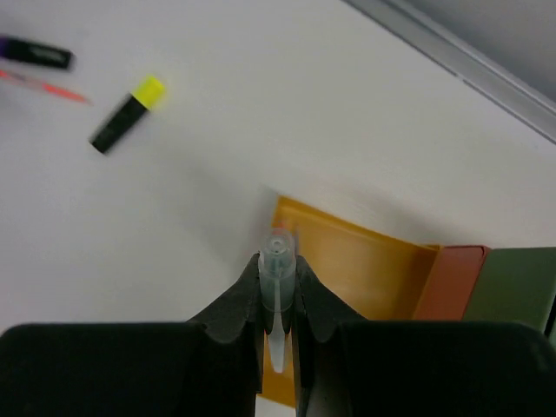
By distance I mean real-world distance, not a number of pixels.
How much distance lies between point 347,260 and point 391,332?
347mm

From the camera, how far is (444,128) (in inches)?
15.20

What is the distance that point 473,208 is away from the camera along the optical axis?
37.8 cm

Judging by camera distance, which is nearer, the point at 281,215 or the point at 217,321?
the point at 217,321

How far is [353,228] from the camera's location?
1.234 feet

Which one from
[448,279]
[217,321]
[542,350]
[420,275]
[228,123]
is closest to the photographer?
[542,350]

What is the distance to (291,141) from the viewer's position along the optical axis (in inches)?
15.30

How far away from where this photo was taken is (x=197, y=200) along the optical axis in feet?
1.263

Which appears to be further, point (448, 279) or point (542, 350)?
point (448, 279)

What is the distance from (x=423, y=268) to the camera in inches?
14.45

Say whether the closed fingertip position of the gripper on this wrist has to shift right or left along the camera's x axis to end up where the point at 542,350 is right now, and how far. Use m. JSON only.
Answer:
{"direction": "right", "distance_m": 0.028}

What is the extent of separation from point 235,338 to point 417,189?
0.359 m

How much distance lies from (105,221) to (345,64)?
1.077ft

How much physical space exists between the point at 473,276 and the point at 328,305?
18.2 centimetres

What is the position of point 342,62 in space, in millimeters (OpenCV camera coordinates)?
(68, -174, 395)

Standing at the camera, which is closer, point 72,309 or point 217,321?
point 217,321

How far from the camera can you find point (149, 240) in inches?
15.05

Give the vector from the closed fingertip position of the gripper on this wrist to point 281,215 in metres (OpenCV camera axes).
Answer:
(0.000, -0.019, 0.231)

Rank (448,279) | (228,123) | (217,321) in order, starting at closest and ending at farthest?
(217,321), (448,279), (228,123)

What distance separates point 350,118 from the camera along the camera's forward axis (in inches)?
15.33

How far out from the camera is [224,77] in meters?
0.397

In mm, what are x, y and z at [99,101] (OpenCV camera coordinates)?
(-217, -131, 397)

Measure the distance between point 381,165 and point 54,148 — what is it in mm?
378

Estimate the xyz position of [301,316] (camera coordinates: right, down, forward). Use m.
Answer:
(0.004, 0.026, 0.085)

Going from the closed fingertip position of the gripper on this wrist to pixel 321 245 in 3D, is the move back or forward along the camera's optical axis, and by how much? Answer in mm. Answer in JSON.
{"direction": "forward", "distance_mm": 226}

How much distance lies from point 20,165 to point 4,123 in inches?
2.15

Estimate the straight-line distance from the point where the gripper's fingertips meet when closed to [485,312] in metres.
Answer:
0.138
